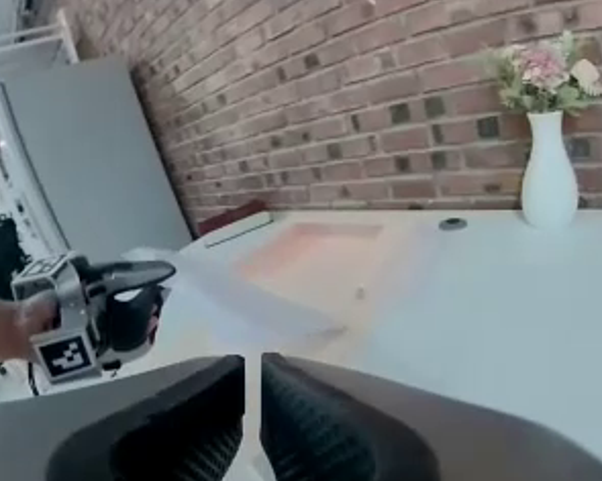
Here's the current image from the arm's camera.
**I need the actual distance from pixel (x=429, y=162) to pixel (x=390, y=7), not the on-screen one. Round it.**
0.37 m

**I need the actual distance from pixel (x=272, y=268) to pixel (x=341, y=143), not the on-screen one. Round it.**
0.39 m

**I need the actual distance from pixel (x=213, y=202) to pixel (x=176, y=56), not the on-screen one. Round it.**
0.65 m

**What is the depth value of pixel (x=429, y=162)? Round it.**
0.72 m

